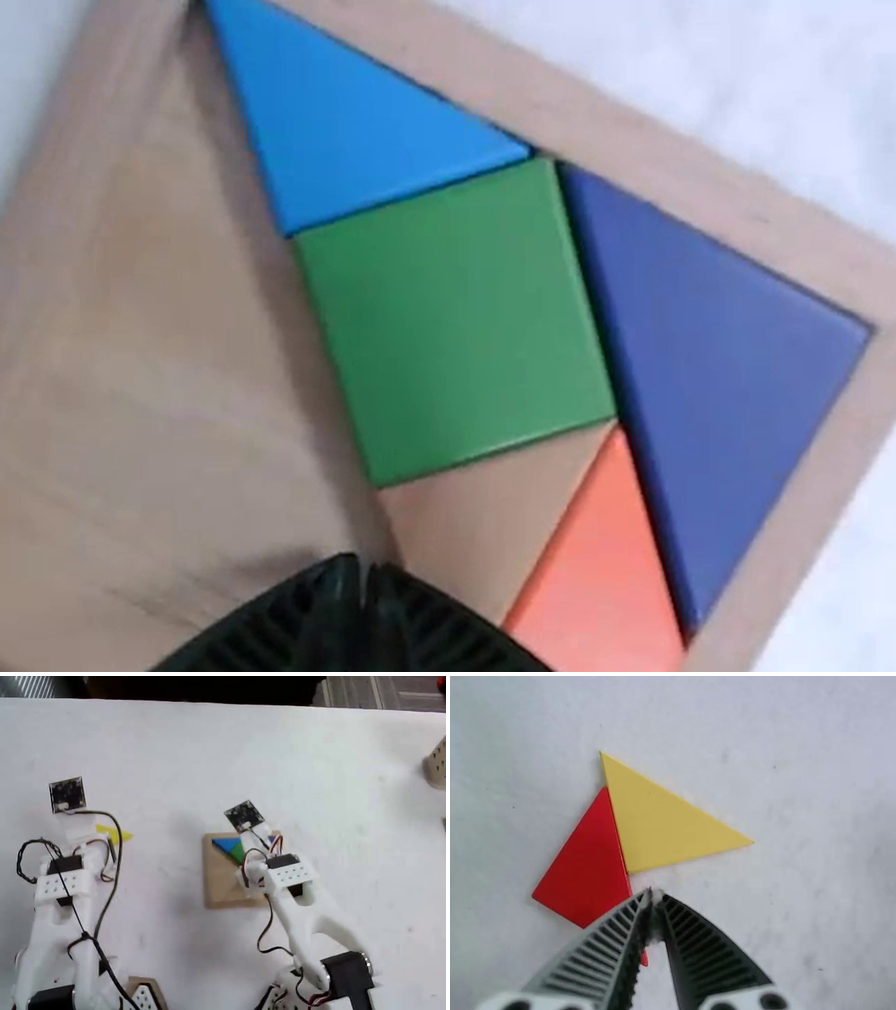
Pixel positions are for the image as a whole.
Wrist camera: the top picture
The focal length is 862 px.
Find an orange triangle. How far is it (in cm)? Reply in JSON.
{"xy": [604, 602], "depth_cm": 12.1}
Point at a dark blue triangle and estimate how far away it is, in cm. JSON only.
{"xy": [718, 401], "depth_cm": 12.0}
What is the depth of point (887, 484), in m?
0.128
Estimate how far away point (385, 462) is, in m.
0.120
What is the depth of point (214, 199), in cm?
12.3
